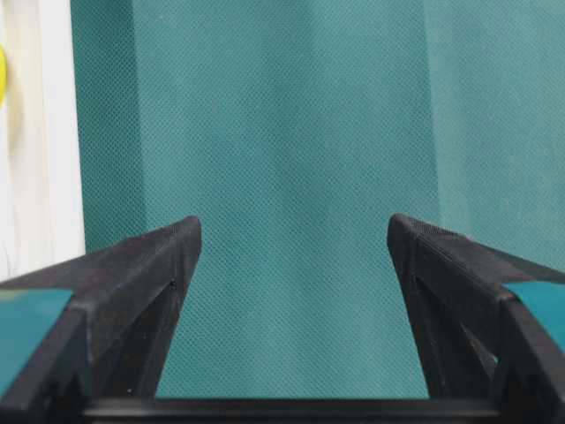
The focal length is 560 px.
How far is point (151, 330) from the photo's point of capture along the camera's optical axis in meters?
0.14

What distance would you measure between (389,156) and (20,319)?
162 millimetres

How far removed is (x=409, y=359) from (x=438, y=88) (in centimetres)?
10.7

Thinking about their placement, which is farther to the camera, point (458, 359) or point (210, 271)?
point (210, 271)

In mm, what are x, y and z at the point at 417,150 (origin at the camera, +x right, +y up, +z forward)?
(57, 23, 222)

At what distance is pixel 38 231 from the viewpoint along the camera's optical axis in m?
0.22

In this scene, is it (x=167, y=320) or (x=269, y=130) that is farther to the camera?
(x=269, y=130)

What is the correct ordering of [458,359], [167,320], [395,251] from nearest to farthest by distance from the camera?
[458,359] < [167,320] < [395,251]

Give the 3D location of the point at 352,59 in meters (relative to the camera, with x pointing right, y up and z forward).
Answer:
(0.032, 0.060, 0.225)

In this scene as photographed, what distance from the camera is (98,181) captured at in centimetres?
22.1

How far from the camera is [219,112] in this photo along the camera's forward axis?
22.4 centimetres

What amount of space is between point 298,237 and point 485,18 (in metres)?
0.12

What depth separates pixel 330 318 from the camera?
21.7 cm

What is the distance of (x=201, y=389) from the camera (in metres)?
0.21

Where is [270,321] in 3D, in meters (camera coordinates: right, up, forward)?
(-0.001, -0.044, 0.217)

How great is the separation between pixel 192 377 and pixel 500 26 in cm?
18.5

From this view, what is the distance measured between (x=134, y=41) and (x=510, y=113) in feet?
0.50

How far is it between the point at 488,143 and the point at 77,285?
0.572 ft

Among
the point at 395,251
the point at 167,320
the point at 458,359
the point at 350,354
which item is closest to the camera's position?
the point at 458,359

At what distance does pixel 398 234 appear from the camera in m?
0.16

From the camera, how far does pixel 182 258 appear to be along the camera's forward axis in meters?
0.16

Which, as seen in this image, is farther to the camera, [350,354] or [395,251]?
[350,354]

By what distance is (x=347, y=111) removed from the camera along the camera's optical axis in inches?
8.81
